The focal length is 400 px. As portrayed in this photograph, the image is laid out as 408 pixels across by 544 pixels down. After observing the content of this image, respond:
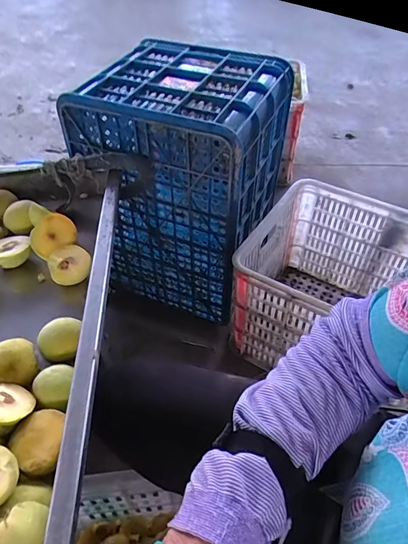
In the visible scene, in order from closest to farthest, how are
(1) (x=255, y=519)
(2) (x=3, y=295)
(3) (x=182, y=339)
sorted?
1. (1) (x=255, y=519)
2. (2) (x=3, y=295)
3. (3) (x=182, y=339)

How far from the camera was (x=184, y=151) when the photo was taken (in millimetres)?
651

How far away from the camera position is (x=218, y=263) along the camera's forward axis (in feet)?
2.647

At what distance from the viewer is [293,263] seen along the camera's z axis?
3.422 ft

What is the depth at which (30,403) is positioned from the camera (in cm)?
42.3

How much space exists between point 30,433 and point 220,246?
0.474 metres

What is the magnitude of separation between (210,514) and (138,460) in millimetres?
242

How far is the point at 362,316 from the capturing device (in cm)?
32.2

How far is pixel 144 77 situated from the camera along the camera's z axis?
2.337 ft

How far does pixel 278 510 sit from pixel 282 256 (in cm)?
75.1

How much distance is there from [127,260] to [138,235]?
0.095 m

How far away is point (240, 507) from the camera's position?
24.6 centimetres

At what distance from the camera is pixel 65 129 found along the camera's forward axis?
28.06 inches

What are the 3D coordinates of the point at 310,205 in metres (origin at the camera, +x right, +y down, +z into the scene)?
(0.240, -0.151, 0.900)

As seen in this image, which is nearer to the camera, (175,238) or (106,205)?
(106,205)

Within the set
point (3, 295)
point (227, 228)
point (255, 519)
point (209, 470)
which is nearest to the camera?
point (255, 519)

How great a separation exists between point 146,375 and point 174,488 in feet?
0.438

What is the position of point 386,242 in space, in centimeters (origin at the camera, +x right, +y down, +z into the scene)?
(39.7, -6.4, 86.7)

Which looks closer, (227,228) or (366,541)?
(366,541)

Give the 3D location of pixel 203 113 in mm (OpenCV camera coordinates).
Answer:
(0, -255, 640)

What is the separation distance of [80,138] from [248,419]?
0.599m

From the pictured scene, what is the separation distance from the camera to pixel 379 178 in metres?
1.230

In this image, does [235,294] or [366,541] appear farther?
[235,294]
